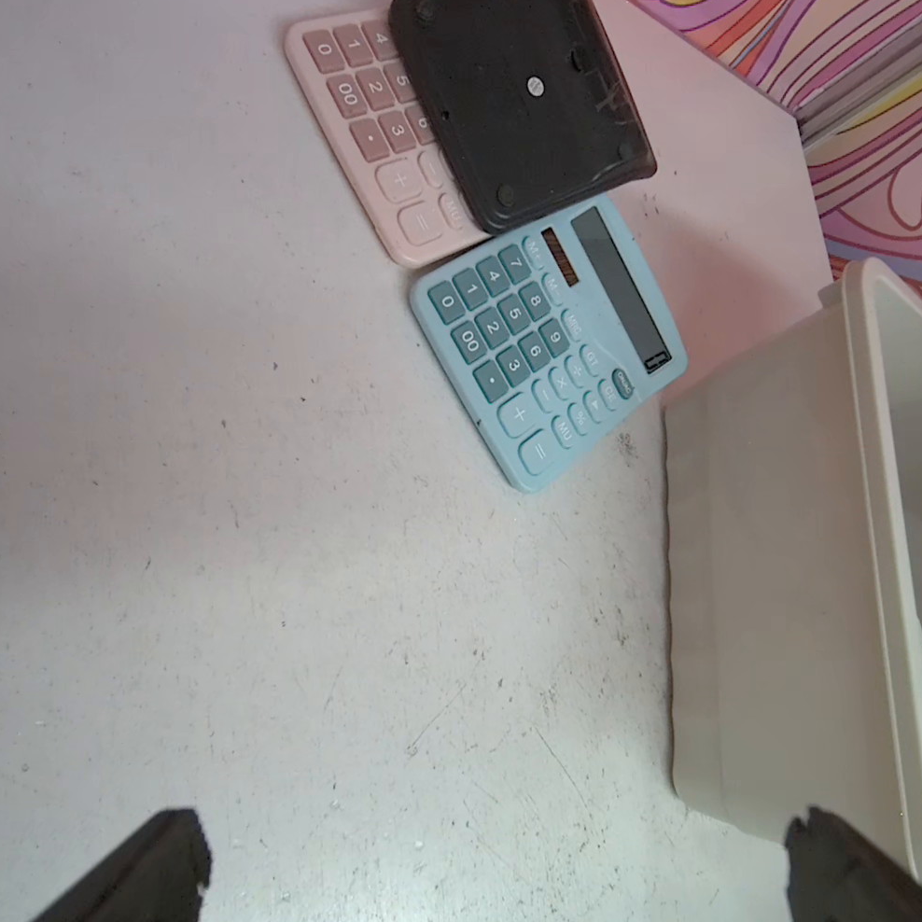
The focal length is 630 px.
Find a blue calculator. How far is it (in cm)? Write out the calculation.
Location: (546, 319)
Opposite edges: (501, 234), (608, 432)
Span in the image = sqrt((608 - 501)^2 + (432 - 234)^2) = 225 px
Real span ≈ 11.7 cm
Distance = focal length * real span / span in the image = 630 * 11.7 / 225 = 32.8 cm
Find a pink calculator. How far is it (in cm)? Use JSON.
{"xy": [341, 50], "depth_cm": 31.1}
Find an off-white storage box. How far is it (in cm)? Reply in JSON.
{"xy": [870, 696], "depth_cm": 27.2}
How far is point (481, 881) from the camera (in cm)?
28.0
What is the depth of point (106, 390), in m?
0.228
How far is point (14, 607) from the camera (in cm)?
20.0
